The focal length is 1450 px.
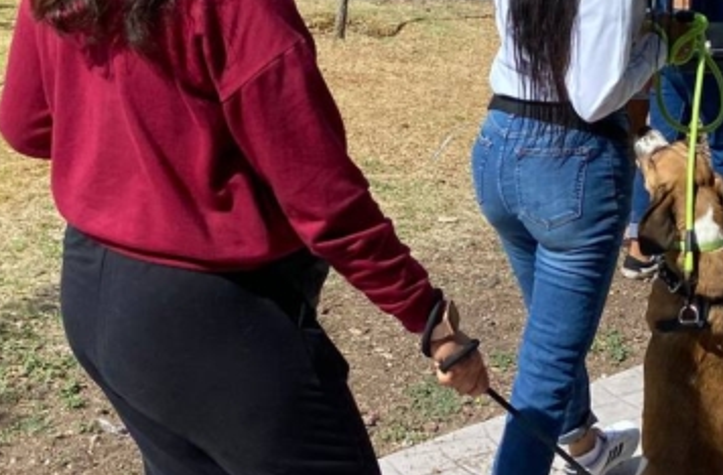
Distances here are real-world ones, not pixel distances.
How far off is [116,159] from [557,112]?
1330 millimetres

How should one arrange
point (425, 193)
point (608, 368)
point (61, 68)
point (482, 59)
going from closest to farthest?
point (61, 68) → point (608, 368) → point (425, 193) → point (482, 59)

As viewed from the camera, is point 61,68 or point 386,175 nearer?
point 61,68

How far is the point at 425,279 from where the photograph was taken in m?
2.68

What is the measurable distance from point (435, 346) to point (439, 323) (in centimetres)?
5

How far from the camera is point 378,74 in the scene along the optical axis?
10068mm

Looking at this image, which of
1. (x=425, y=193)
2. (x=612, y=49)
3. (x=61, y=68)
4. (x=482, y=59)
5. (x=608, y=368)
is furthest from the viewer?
(x=482, y=59)

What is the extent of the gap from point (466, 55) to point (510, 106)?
24.2 feet

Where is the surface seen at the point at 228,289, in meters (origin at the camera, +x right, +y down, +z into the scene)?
(-0.22, 0.09, 2.49)

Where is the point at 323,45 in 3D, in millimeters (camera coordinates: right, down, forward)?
(-273, -1429, 10877)

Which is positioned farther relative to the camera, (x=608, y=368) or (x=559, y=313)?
(x=608, y=368)

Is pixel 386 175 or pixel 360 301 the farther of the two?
pixel 386 175

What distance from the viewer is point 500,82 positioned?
357cm

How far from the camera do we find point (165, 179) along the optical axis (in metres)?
2.44

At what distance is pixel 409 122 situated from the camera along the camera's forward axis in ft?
29.0

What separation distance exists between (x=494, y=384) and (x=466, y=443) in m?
0.58

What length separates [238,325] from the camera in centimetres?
249

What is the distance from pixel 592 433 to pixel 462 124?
4.65 metres

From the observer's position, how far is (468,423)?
16.2 ft

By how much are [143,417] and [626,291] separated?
158 inches

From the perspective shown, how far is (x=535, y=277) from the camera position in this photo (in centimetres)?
370

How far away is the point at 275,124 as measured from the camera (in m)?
2.34

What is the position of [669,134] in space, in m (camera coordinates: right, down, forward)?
(1.26, -0.42, 5.85)
